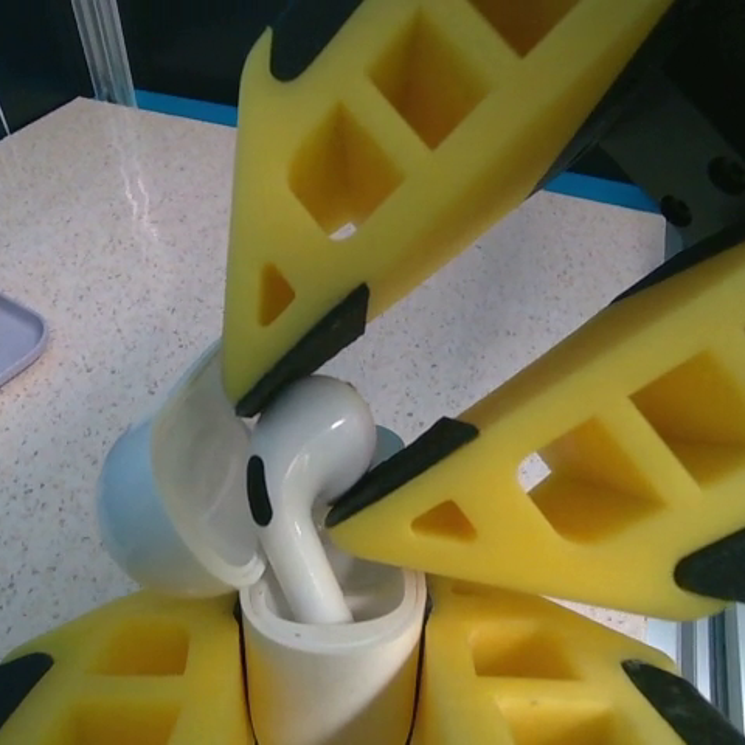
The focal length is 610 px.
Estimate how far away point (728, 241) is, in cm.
5.6
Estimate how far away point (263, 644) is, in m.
0.062
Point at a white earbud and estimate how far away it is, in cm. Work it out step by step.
Location: (314, 435)
Edge pixels: (291, 608), (322, 377)
Size in the image = √((322 − 291)² + (608 − 377)²) = 233 px
Real size ≈ 2.6 cm
Depth = focal length × real size / size in the image = 610 × 2.6 / 233 = 6.8 cm
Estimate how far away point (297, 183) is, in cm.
6.4
